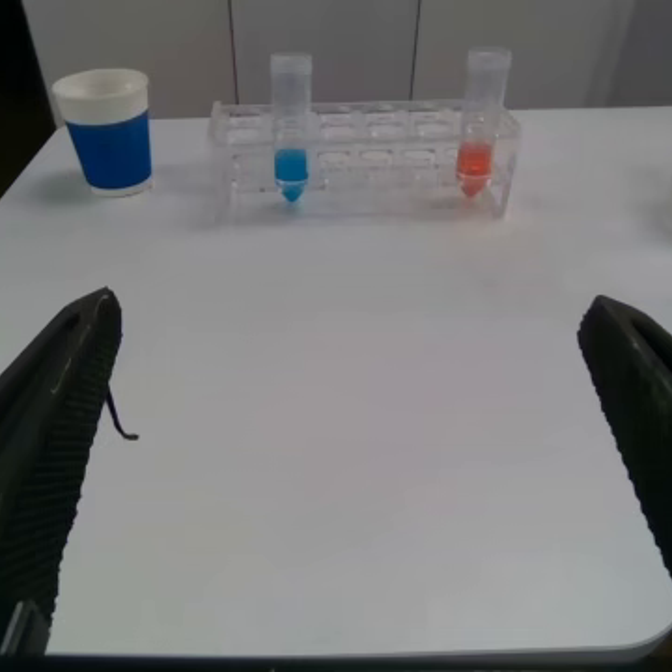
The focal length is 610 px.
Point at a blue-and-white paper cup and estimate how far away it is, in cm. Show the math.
Location: (99, 94)
Edge pixels: (100, 69), (103, 194)
Apparent size = sqrt((103 - 100)^2 + (194 - 69)^2) = 125 px
Physical size: about 10.8 cm
Depth = focal length * physical size / apparent size = 610 * 10.8 / 125 = 52.7 cm
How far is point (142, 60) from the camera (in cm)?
127.5
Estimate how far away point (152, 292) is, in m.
0.42
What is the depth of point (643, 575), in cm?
25.6
